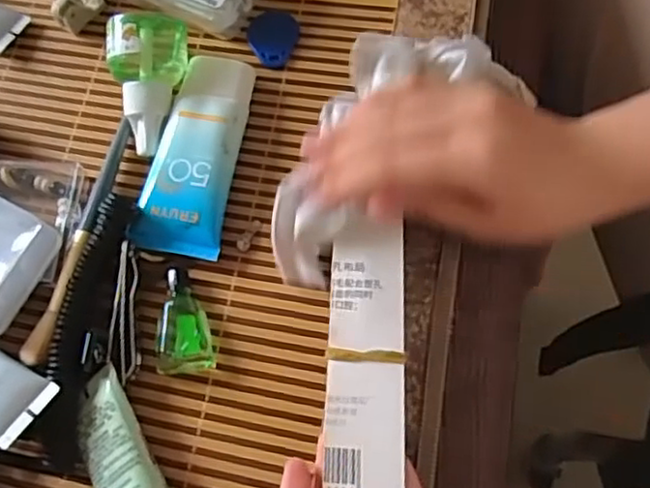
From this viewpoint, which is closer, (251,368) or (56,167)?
(251,368)

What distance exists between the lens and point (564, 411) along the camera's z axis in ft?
2.19

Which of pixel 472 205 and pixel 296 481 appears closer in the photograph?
pixel 296 481

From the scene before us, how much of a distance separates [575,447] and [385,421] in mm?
400

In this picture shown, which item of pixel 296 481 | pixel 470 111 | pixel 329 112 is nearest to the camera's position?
pixel 296 481

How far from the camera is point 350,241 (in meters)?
0.33

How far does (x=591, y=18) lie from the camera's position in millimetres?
428

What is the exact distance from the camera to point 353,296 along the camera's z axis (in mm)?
323

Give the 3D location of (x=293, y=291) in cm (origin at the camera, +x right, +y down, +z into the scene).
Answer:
(-1.7, 2.4, 34.4)

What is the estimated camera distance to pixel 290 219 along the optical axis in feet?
1.08

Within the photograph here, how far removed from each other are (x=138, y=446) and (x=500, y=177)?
20.4 cm

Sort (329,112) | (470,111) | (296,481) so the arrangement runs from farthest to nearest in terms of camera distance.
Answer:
(329,112)
(470,111)
(296,481)

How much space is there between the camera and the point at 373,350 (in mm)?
313

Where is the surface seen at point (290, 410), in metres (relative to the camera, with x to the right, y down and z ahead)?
(-0.017, 0.078, 0.326)

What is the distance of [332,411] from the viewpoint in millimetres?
304

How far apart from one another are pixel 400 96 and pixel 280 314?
125 mm

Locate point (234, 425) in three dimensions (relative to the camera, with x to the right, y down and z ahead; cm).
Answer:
(-4.4, 8.5, 32.4)

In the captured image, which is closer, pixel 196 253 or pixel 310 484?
pixel 310 484

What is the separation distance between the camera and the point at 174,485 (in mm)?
313

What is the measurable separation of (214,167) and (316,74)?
8.7cm

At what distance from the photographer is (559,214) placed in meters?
0.33

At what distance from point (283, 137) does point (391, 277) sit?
10.5 centimetres

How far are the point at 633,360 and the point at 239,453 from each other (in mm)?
356
